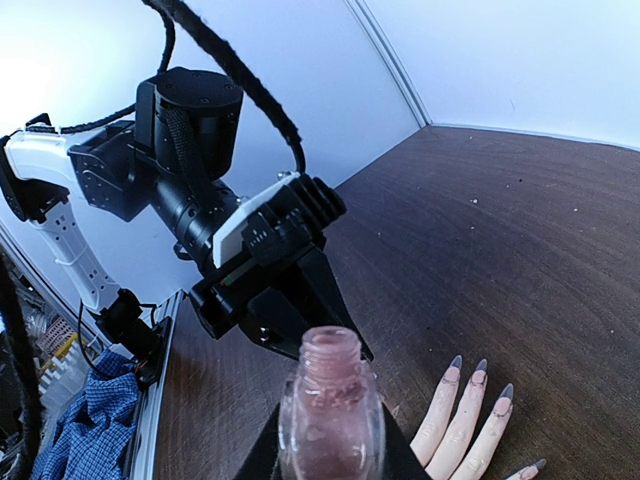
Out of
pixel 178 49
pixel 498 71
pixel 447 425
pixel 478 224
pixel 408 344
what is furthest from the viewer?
pixel 178 49

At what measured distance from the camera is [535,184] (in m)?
0.360

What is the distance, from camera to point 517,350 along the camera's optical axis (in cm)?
22.3

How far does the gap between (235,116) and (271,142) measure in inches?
21.29

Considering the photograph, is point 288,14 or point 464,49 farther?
point 288,14

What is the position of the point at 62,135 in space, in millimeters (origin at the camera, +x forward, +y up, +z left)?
(260, 103, 264)

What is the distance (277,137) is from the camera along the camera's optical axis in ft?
2.352

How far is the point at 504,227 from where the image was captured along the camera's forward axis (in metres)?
0.338

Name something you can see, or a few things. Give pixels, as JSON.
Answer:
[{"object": "clear glass bottle", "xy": [330, 425]}]

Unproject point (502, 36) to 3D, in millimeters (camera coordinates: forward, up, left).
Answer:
(410, 310, -274)

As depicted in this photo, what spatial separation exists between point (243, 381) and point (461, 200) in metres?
0.363

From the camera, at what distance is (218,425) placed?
13.11 inches

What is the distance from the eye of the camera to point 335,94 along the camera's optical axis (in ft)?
2.387

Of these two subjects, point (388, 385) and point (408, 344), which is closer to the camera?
point (388, 385)

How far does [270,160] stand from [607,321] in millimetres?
673

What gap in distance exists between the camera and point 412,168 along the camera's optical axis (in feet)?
1.952

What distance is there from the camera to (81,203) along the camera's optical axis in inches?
25.23

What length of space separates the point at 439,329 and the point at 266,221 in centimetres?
21.7
